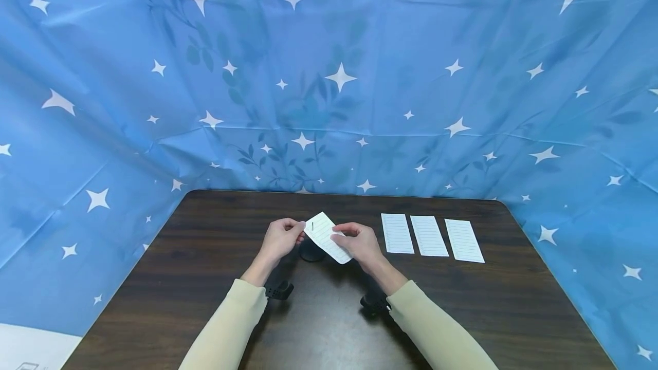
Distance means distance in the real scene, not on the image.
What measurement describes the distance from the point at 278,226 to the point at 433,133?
1.440 feet

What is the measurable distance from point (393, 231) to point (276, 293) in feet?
1.169

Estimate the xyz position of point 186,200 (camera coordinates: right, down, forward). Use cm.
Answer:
(-45.3, 5.8, 79.3)

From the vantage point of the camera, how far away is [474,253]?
0.608 m

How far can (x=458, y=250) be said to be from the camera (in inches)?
24.15

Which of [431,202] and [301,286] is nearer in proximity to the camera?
[301,286]

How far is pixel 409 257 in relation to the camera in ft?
1.987

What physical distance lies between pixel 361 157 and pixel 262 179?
1.109 ft

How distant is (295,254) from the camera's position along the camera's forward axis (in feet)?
2.011

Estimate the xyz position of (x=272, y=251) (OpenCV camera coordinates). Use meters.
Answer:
(-0.100, 0.142, 0.464)

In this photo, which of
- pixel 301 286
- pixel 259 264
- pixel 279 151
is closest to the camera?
pixel 259 264

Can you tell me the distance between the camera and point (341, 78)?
0.502m

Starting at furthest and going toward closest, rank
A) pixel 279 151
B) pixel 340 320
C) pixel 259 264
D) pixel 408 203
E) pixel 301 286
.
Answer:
pixel 408 203
pixel 279 151
pixel 301 286
pixel 340 320
pixel 259 264

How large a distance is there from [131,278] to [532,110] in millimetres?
1009

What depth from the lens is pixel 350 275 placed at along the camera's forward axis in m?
0.575

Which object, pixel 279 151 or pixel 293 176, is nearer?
pixel 279 151

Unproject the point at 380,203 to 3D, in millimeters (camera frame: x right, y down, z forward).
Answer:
(177, 64, 772)

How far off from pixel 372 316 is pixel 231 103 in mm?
615

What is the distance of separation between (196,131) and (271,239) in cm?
38.7

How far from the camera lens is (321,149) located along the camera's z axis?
2.179ft

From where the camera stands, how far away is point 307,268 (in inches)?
23.24

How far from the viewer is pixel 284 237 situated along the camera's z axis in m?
0.489

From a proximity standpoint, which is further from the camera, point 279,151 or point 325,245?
point 279,151
